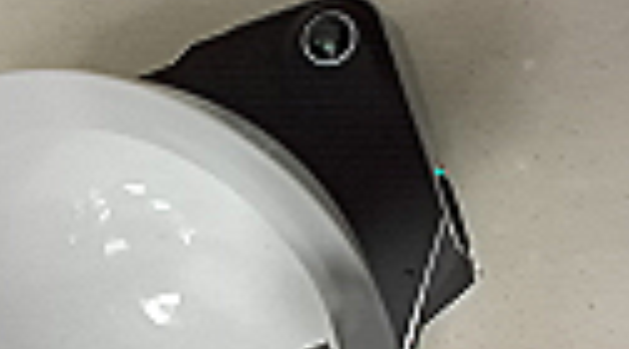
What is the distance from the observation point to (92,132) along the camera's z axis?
165mm

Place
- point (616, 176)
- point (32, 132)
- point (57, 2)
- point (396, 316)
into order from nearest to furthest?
point (32, 132) < point (396, 316) < point (616, 176) < point (57, 2)

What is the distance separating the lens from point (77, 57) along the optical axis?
84.8 centimetres

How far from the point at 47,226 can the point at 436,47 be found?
25.12 inches

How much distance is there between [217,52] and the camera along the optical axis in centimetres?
47.1

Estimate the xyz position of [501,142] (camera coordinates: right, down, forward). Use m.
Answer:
(0.276, -0.048, 0.689)

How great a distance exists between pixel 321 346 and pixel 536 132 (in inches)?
23.97

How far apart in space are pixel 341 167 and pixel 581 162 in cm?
42.8

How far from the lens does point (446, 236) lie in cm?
39.7

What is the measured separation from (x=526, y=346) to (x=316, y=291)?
611 millimetres

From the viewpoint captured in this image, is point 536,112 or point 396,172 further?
point 536,112

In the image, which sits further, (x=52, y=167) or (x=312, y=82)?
(x=312, y=82)

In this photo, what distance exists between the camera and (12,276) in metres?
0.169

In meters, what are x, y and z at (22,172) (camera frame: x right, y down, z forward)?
(-0.110, -0.001, 0.162)

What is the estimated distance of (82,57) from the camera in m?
0.847

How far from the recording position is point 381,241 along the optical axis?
1.341 feet

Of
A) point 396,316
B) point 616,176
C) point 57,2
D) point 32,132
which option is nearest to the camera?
point 32,132

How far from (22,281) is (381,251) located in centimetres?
29.5

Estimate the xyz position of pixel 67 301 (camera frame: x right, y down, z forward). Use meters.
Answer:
(-0.098, 0.051, 0.173)

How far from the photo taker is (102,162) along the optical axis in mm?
168

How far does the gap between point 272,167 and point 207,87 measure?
0.317 meters

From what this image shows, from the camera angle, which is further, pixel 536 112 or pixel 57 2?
pixel 57 2

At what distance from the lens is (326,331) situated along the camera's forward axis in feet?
0.616
